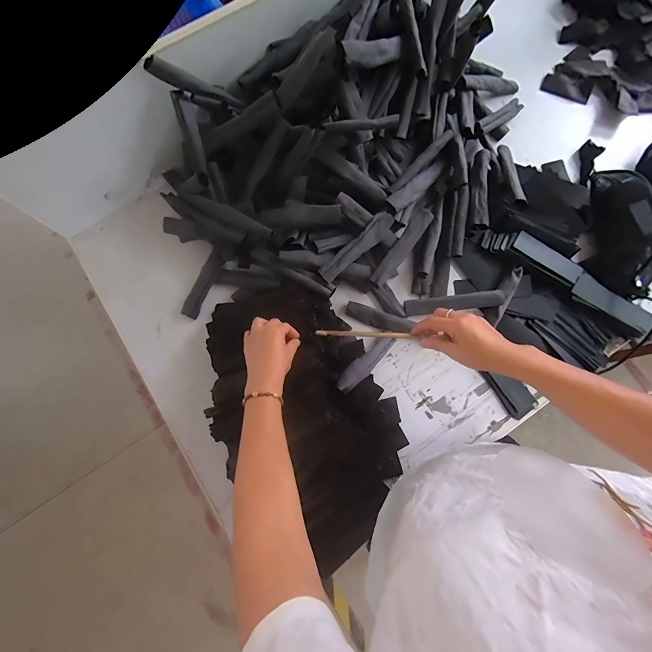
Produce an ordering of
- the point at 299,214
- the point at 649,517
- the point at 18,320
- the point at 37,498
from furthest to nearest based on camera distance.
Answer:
the point at 18,320
the point at 37,498
the point at 299,214
the point at 649,517

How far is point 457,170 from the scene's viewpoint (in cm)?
68.8

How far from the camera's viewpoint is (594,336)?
64.5cm

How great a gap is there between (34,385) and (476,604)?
2199 mm

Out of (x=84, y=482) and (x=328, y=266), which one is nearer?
(x=328, y=266)

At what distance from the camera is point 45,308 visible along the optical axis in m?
1.941

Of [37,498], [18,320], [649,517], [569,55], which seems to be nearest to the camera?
[649,517]

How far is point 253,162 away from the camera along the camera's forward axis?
1.946ft

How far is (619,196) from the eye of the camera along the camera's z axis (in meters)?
0.690

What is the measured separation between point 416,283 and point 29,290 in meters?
2.374

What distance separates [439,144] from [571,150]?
15.16 inches

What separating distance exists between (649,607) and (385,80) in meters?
0.762

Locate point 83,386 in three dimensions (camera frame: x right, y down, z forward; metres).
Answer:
(-1.351, 0.340, 1.766)

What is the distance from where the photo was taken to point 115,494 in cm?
163.5

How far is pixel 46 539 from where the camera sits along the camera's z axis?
1456 mm

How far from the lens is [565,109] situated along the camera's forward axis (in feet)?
2.650

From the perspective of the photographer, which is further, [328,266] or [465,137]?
[465,137]

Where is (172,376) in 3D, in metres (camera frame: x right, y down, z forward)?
(-0.312, 0.103, 0.644)

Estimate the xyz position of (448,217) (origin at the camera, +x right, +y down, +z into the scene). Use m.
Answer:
(0.264, -0.234, 0.681)

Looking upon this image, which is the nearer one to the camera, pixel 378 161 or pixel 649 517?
pixel 649 517

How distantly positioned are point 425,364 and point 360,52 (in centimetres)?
56.4

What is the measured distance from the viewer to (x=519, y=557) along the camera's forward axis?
0.703ft

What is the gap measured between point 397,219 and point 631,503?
55.9 centimetres
